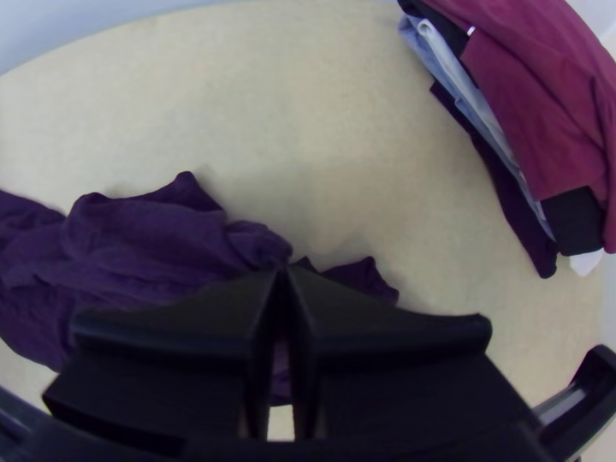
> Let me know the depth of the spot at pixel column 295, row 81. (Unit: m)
0.255 metres.
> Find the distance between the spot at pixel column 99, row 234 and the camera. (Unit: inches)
Depth: 7.9 inches.
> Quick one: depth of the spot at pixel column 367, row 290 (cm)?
I'd estimate 22.8 centimetres.
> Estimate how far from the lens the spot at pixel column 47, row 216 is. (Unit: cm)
I'd estimate 22.5 centimetres.
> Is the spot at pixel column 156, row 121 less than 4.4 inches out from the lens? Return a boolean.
False
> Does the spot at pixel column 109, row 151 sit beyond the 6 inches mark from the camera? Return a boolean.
True
